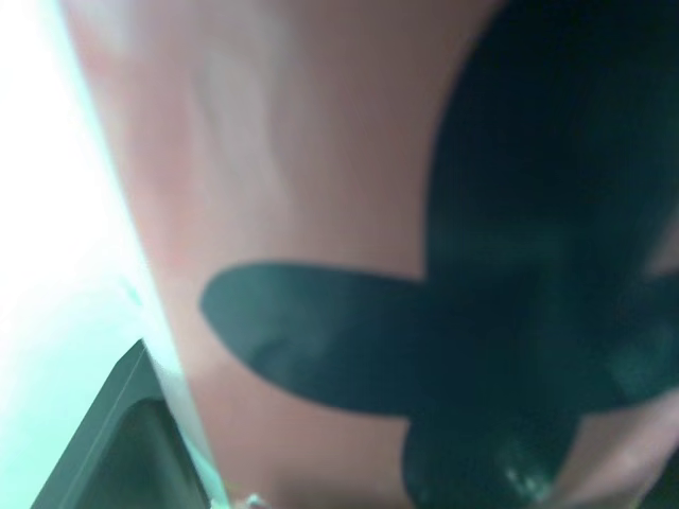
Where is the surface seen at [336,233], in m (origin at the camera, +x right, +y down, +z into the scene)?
(-0.001, -0.003, 0.056)

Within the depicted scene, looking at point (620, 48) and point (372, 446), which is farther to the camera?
point (372, 446)

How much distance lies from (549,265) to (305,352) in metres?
0.037

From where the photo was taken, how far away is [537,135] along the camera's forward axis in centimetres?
5.2

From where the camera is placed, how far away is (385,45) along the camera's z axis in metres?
0.049

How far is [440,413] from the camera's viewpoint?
0.204ft

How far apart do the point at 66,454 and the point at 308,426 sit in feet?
0.117

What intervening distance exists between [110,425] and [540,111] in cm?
7.5

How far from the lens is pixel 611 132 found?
5.2 cm

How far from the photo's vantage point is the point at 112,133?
6.0 cm

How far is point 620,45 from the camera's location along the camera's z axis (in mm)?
45

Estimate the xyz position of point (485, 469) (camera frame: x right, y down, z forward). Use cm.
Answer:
(2.3, 3.5, 6.6)

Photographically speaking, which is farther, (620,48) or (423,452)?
(423,452)

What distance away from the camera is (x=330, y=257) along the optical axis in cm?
5.7

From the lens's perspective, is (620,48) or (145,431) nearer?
(620,48)

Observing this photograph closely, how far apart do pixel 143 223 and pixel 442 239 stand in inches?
1.69

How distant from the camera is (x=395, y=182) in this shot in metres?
0.055

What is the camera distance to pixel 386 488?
0.076 metres

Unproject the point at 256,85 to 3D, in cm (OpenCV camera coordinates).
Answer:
(-1.1, -2.2, 5.4)

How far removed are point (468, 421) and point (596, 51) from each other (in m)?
0.052
